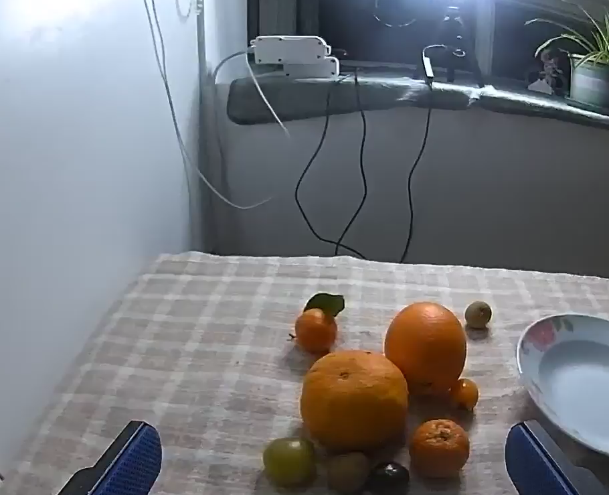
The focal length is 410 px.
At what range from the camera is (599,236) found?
2.316 ft

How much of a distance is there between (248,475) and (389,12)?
1.464 m

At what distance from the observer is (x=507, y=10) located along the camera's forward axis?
114.9cm

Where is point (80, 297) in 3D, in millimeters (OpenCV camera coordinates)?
(-234, 44, 383)

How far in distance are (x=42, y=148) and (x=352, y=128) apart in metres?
0.493

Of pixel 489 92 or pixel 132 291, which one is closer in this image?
pixel 132 291

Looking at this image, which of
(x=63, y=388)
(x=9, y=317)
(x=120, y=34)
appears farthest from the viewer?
(x=120, y=34)

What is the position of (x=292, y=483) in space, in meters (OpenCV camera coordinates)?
(-0.010, 0.148, 0.230)

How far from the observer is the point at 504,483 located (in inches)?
8.56

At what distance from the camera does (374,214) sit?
2.440 feet

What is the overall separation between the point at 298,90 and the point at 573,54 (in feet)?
1.884

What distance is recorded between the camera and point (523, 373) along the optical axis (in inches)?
10.53

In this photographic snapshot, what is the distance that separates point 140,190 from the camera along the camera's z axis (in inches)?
20.28

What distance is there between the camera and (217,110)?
707mm

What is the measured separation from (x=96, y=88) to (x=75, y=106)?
0.044 meters

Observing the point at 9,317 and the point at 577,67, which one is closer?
the point at 9,317

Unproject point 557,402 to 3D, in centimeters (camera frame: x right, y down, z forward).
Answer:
(20.3, 11.9, 26.8)

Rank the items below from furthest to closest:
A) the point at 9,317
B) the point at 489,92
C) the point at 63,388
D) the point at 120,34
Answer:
1. the point at 489,92
2. the point at 120,34
3. the point at 63,388
4. the point at 9,317

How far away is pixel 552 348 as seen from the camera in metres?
0.313

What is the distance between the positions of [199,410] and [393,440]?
14.8 centimetres

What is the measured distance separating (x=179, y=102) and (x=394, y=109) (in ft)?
1.147

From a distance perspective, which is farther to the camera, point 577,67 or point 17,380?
point 577,67

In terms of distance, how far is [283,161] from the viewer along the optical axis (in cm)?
72.1
